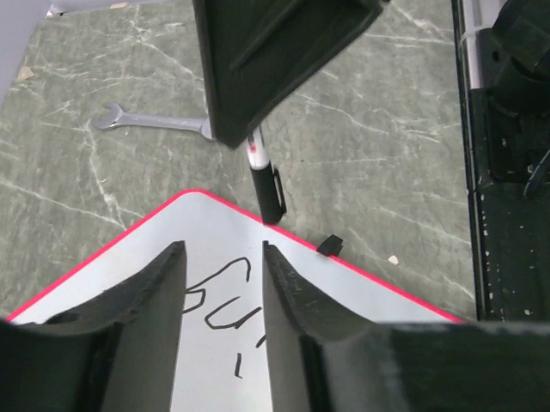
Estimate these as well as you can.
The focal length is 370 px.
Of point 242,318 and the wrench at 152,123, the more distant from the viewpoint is the wrench at 152,123.
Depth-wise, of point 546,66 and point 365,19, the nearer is point 365,19.
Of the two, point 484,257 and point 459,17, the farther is point 459,17.
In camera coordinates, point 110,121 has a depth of 0.528 m.
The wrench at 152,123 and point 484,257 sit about 0.434 m from each other.
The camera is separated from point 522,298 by 0.358 m.
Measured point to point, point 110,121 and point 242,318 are 0.379 m apart.
